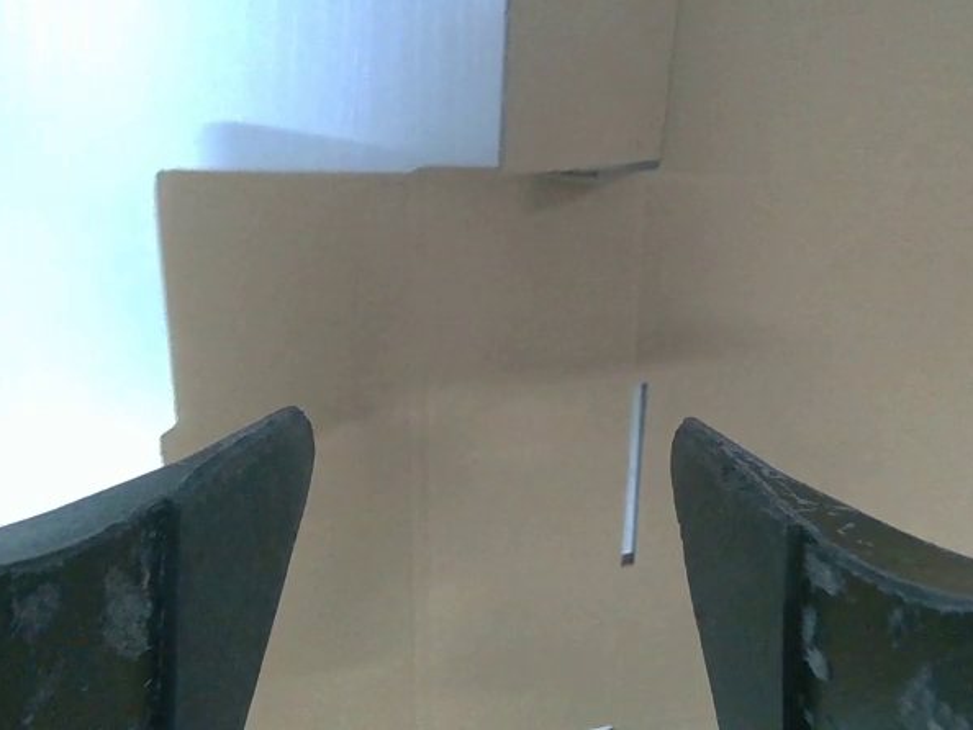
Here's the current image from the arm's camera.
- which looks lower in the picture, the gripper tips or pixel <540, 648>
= pixel <540, 648>
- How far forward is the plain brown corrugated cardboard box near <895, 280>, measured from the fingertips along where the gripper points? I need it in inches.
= 2.9
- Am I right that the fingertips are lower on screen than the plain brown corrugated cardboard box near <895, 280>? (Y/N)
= Y
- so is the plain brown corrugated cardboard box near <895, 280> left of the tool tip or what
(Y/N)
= N
